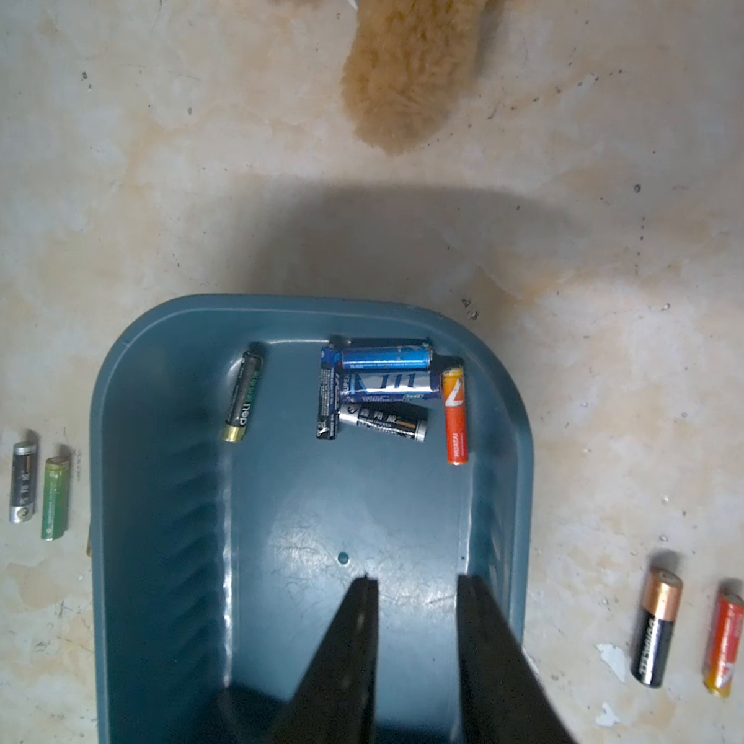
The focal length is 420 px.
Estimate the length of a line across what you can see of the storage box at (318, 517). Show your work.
Physical span ≈ 16.0 cm
Edges: (92, 520), (528, 516)
Span in the image = √((528 - 92)² + (520 - 516)²) = 436 px
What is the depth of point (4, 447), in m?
0.24
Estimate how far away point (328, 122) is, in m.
0.20
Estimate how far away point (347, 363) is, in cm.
19.6
